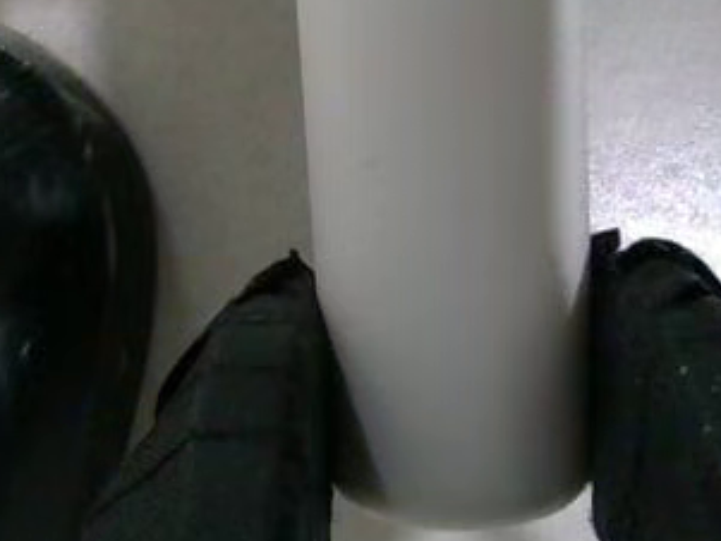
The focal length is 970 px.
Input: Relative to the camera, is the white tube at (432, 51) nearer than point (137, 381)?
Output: yep
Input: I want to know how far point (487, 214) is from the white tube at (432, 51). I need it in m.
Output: 0.014 meters
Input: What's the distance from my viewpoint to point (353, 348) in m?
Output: 0.085 meters
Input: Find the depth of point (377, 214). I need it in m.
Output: 0.081 meters
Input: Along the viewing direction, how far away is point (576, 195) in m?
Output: 0.083 meters
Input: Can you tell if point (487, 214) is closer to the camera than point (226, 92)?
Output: yep
